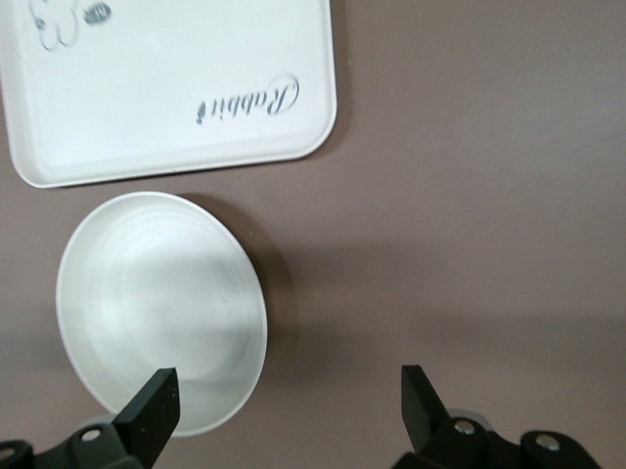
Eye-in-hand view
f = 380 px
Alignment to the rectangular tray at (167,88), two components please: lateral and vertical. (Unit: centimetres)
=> Aiming the tool tip at the rectangular tray at (167,88) without moving forward requires 10.7 cm left and 16.2 cm up.
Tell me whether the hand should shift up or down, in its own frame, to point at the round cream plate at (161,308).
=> In the gripper's frame, pointing straight at the round cream plate at (161,308) requires the gripper to move down.
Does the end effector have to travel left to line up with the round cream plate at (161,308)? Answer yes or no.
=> yes
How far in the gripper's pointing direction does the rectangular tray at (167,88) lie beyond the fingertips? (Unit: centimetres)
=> Moving straight along its axis, the tool tip reaches the level of the rectangular tray at (167,88) after 16.0 cm.
